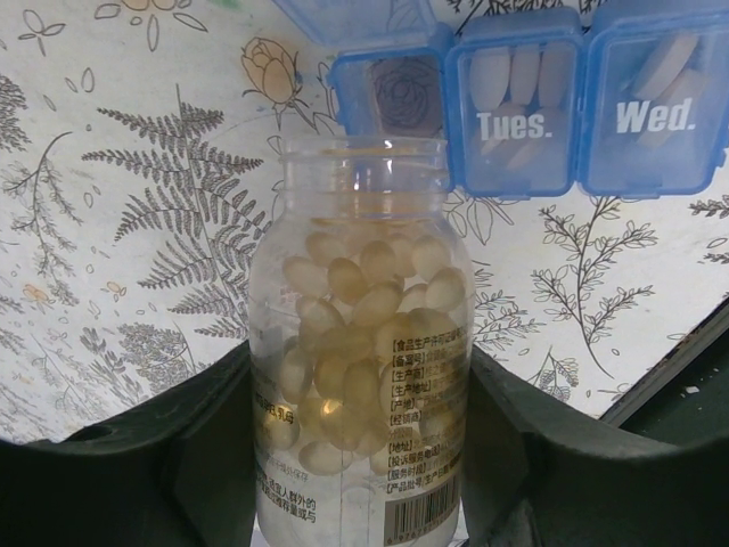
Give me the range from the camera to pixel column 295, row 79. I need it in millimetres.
about 143 millimetres

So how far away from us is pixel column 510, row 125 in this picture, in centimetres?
about 11.4 centimetres

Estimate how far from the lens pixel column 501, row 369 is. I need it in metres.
about 0.108 metres

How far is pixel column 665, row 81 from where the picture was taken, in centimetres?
about 9.7 centimetres

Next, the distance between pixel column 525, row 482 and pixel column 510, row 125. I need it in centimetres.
about 7.8 centimetres

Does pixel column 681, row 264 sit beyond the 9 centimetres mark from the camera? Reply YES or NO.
YES

